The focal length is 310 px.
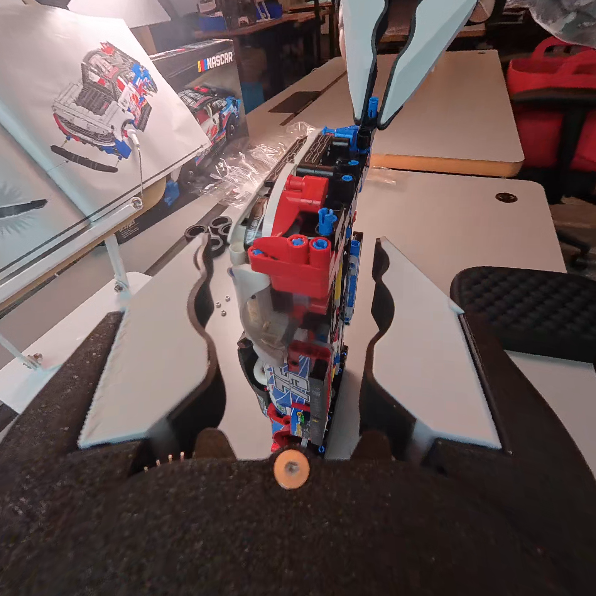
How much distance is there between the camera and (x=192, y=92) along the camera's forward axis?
0.56 m

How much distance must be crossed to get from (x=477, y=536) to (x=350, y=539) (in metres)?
0.02

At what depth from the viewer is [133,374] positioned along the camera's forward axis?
74 mm

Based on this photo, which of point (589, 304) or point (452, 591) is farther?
point (589, 304)

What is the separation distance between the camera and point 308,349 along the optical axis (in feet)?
0.56

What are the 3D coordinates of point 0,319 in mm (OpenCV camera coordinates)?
(-448, 28, 476)

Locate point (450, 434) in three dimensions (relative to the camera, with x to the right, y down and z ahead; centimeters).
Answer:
(3.0, 2.6, 6.4)

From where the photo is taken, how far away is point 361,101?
15.3cm

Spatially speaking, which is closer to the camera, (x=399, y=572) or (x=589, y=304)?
(x=399, y=572)

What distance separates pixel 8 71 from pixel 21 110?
35 mm

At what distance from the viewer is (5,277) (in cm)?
26.4

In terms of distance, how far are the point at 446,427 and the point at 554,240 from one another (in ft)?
1.83

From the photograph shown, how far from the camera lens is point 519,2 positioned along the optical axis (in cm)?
21.7

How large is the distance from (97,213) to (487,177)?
0.69 meters

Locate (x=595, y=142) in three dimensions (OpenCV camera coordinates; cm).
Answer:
(87.1, -46.2, 86.7)

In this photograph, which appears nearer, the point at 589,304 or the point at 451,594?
the point at 451,594

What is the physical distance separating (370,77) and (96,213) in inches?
11.55

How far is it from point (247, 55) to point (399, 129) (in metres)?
3.45

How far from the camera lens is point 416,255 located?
478mm

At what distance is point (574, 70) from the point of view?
805 mm

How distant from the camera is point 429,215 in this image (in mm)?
545
